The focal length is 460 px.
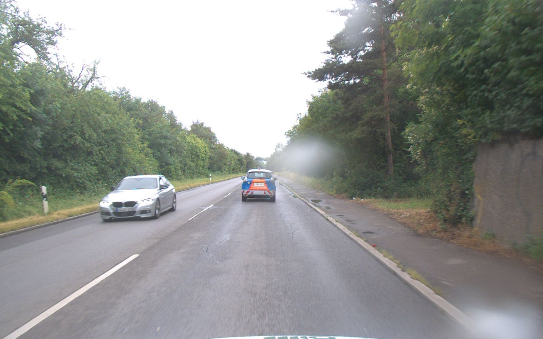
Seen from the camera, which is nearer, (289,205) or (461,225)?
(461,225)

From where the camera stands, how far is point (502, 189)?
8.32 metres

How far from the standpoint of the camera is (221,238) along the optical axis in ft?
33.4

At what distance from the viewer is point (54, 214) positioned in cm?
1575

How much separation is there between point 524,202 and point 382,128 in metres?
12.5

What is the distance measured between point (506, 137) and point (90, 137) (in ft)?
74.4

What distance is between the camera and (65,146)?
24.2 m

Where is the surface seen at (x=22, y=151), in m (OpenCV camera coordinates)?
(-12.31, -0.69, 22.19)

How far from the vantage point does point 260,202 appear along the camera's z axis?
71.3ft

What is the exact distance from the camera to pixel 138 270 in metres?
6.95

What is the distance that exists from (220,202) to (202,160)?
54.1 metres

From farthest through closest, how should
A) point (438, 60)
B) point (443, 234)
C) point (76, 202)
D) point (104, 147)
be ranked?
point (104, 147) > point (76, 202) > point (443, 234) > point (438, 60)

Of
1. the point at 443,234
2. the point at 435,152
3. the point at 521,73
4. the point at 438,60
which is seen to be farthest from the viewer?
the point at 435,152

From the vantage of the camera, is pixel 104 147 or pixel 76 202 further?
pixel 104 147

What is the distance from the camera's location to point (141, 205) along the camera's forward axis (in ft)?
49.3

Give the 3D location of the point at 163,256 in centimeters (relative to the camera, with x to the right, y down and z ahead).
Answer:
(-198, 151, 808)

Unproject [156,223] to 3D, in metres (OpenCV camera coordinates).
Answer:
(-3.57, 1.61, 13.66)

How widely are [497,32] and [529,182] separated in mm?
2410

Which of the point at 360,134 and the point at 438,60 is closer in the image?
the point at 438,60

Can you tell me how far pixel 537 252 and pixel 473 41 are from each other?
369 centimetres

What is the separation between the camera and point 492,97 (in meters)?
8.11

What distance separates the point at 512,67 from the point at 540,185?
183 centimetres

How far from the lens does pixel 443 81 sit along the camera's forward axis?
10.2m
